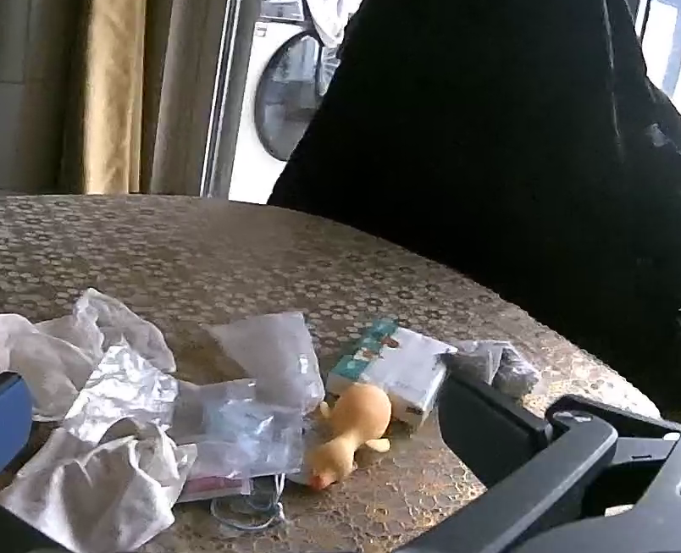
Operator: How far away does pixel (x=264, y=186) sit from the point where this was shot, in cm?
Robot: 213.5
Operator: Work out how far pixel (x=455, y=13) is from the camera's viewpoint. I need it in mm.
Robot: 880
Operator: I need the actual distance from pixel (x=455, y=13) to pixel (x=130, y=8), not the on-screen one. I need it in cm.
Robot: 104.4
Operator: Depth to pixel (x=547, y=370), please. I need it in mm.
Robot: 622
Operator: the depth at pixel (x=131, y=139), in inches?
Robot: 67.3
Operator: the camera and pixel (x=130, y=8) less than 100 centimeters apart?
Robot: No
